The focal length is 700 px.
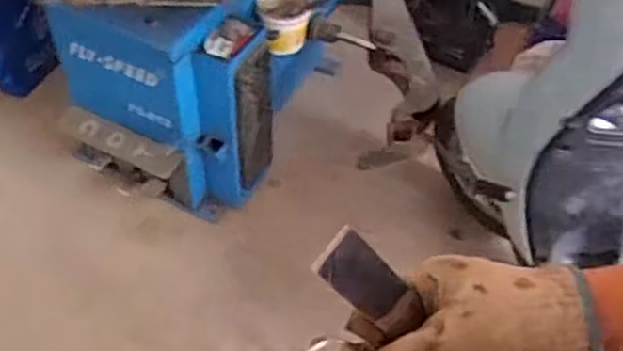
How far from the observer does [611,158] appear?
116.2 centimetres

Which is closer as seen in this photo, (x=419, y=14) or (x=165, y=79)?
(x=165, y=79)

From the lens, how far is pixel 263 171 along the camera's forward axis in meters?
1.729

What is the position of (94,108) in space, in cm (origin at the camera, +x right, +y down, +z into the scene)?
(-51.5, -15.8, 163.3)

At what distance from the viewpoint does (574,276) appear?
40.4 cm

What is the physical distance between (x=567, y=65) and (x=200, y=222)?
3.003 ft

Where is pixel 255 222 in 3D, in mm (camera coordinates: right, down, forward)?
(-142, 119, 1739)

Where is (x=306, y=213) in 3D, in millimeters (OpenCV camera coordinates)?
(-16, 96, 1763)

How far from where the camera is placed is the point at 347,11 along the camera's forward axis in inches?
71.40

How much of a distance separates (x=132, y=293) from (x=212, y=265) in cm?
21.7

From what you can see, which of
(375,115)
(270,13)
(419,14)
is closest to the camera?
(270,13)

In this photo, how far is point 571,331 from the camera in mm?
385

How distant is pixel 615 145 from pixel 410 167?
0.659 meters

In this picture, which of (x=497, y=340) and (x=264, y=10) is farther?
(x=264, y=10)

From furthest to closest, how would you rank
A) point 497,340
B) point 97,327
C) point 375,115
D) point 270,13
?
point 375,115 > point 270,13 > point 97,327 > point 497,340

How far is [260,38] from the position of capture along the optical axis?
150.7 centimetres

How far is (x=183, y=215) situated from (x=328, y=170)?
1.264 feet

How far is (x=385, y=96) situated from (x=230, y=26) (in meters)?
0.463

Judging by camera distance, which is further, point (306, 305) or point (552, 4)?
point (552, 4)

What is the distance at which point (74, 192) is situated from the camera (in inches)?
67.60

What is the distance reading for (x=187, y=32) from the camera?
56.68 inches

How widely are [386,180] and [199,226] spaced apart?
479 mm

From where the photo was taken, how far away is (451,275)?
1.328 ft
